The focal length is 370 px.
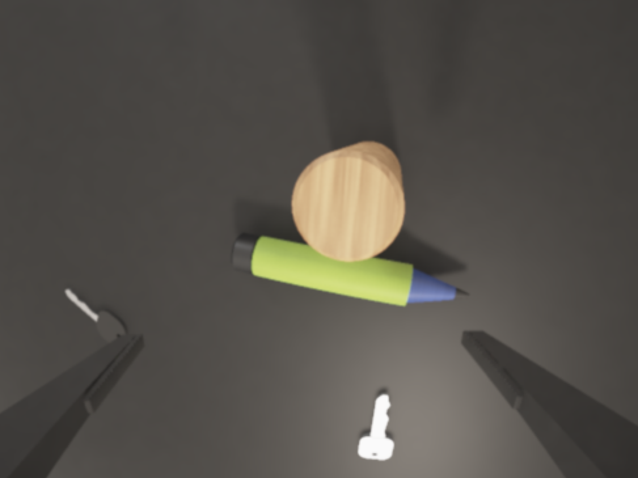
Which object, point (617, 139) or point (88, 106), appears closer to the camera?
point (617, 139)

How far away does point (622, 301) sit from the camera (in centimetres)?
13.8

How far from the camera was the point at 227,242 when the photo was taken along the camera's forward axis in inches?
6.73

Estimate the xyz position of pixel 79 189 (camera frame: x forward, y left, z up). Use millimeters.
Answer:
(183, 140, 27)

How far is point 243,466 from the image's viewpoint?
220mm

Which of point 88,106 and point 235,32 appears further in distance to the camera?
point 88,106

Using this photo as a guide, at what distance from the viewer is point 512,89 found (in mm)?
126

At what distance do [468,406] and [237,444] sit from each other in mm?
145

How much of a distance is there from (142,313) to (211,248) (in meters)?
0.07

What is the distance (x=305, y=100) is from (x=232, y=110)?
34 mm

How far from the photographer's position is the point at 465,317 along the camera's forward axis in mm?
157

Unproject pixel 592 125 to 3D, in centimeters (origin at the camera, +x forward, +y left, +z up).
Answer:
(12.1, -11.7, 4.5)

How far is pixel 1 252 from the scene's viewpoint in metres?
0.22

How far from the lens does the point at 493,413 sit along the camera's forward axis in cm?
16.9

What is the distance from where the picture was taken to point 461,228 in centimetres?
14.7

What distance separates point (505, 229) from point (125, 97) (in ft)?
0.63
